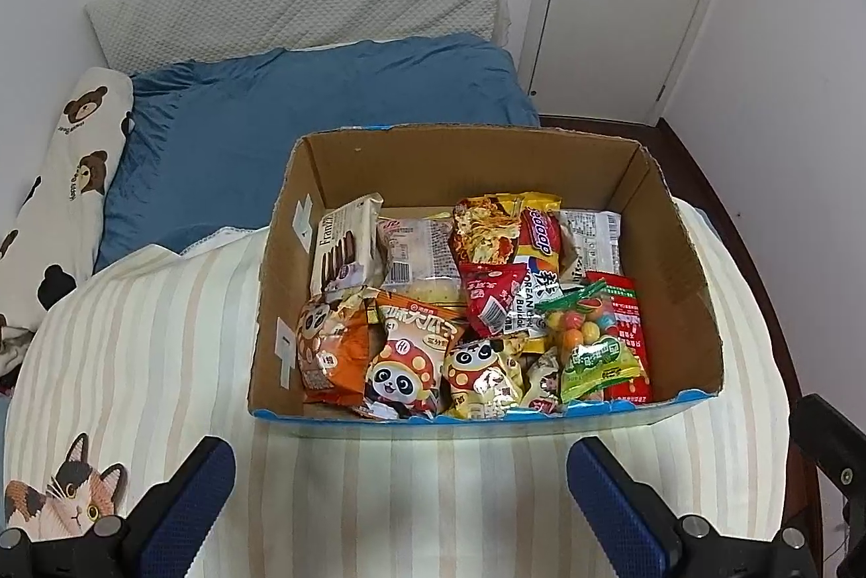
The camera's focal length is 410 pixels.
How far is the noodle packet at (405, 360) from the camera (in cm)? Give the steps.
Physical size ~ 8.5 cm
Edge pixels: (391, 406), (423, 303)
Apparent size = sqrt((423 - 391)**2 + (406 - 303)**2) = 108 px
Distance from the camera = focal length * physical size / apparent size = 410 * 8.5 / 108 = 32.3 cm
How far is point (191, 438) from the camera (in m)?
0.319
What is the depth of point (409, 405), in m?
0.308
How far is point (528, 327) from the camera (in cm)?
32.2
